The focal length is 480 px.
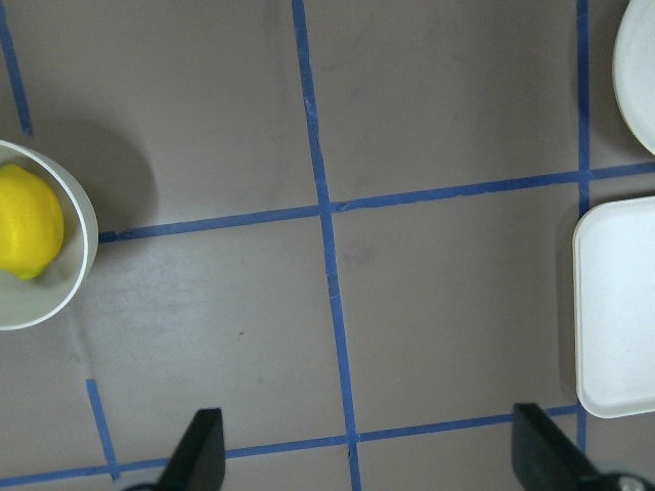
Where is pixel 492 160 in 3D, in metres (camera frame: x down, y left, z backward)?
(-0.076, -0.146, -0.425)

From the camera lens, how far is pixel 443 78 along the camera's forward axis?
40.8cm

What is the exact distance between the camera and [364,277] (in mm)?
447

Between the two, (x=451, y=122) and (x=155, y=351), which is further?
(x=155, y=351)

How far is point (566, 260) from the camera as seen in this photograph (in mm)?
449

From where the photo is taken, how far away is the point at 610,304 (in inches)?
18.07

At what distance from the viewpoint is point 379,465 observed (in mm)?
495

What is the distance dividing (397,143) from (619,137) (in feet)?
0.66

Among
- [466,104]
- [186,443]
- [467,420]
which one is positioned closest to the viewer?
[186,443]

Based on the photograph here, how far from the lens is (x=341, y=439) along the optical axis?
48.6 cm

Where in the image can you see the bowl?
(84, 237)

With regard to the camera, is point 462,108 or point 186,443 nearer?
point 186,443

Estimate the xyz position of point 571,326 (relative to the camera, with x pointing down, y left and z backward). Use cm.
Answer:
(8.0, -23.7, -46.5)

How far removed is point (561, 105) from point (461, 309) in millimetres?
203

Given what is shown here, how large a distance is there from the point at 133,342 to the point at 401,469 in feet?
0.99

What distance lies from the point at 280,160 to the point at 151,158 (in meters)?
0.11

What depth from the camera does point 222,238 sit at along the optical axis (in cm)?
43.4

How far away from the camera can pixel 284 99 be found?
0.41 metres
